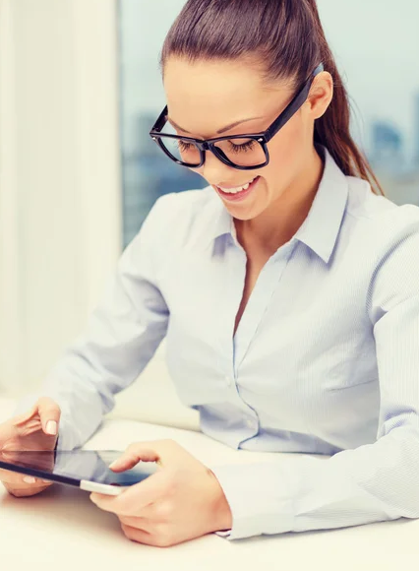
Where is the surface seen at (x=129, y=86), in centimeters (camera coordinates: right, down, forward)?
(-29, -71, 277)

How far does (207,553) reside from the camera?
843 mm

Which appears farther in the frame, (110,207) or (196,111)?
(110,207)

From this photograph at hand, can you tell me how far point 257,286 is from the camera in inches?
46.6

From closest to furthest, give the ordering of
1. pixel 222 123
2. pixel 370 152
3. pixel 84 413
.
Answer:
pixel 222 123 < pixel 84 413 < pixel 370 152

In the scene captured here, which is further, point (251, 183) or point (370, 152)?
point (370, 152)

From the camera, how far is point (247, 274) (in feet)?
4.08

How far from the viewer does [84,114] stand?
8.99ft

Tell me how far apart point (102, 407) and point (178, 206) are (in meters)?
0.38

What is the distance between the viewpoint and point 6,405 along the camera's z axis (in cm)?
132

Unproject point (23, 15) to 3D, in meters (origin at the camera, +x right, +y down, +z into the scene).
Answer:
(-0.61, -0.88, 2.54)

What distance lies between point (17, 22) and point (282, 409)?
1.83m

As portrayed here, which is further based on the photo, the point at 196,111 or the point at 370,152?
the point at 370,152

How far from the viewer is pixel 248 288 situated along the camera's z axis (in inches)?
48.6

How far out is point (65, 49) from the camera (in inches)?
105

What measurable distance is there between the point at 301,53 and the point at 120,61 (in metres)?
1.80

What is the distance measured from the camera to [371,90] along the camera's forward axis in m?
2.40

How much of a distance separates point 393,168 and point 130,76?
987 mm

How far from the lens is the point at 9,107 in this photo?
2.45m

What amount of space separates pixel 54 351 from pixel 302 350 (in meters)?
1.82

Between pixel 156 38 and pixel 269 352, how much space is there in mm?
1834

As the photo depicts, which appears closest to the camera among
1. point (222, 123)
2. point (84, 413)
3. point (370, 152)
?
point (222, 123)

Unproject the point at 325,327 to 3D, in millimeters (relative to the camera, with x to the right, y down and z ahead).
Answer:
(167, 60, 1123)
